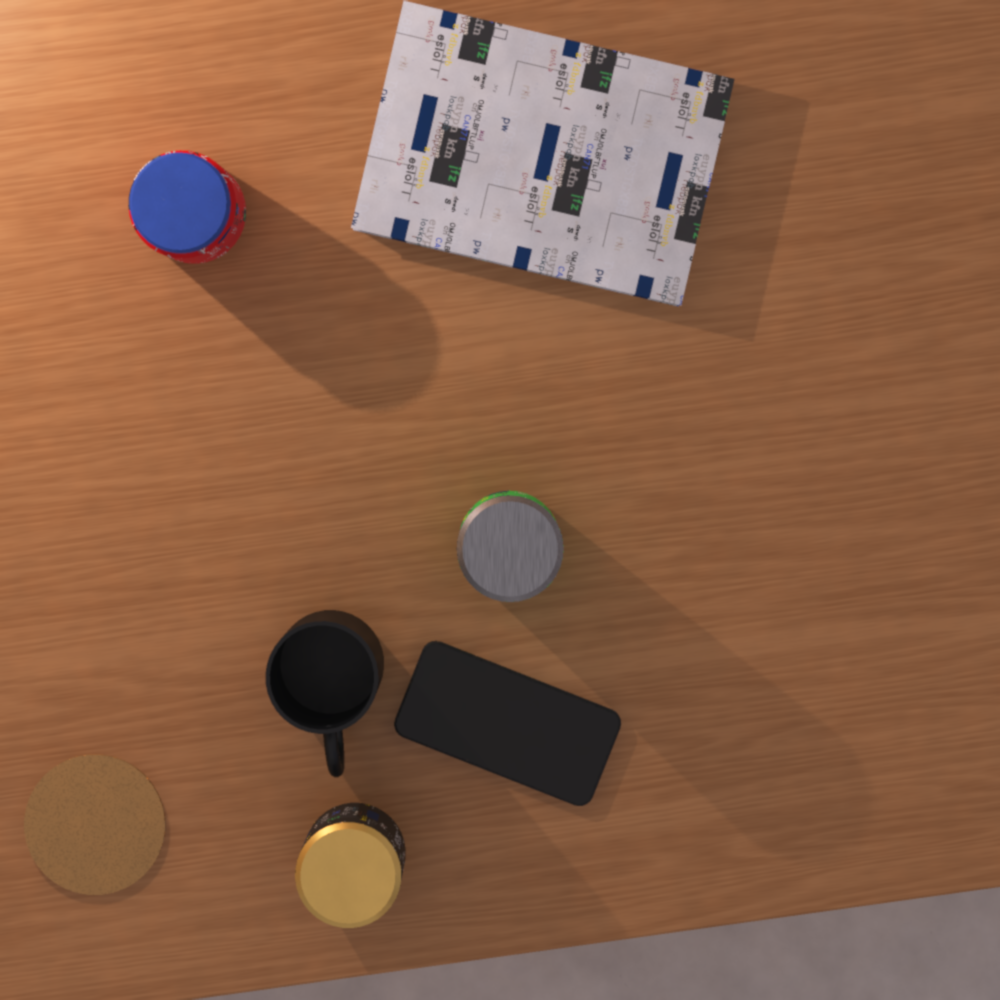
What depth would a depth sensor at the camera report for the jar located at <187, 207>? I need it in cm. Approximately 207 cm.
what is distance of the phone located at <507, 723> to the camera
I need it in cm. Approximately 218 cm.
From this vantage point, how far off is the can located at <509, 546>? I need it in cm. Approximately 208 cm.
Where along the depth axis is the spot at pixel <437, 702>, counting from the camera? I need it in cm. Approximately 218 cm.
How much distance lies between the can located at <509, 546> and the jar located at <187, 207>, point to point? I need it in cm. Approximately 32 cm.
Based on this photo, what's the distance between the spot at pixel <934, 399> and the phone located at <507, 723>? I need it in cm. Approximately 39 cm.
